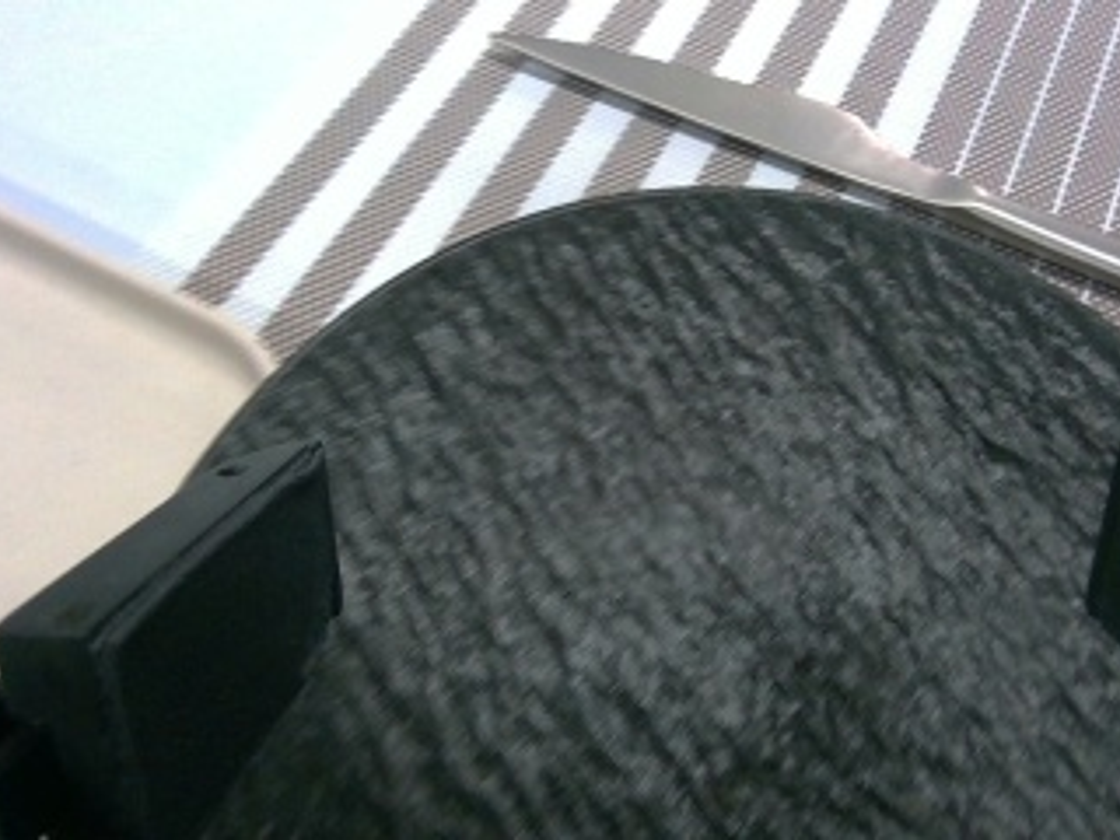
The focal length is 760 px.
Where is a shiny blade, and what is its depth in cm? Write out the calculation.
Location: (785, 124)
Edge pixels: (571, 42), (958, 188)
Size in the image = √((958 - 571)² + (188 - 42)²) = 414 px
Actual size ≈ 10.5 cm
Depth = focal length × actual size / size in the image = 760 × 10.5 / 414 = 19.3 cm
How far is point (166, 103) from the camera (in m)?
0.189
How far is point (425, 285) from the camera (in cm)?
14.6
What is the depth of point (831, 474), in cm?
14.4
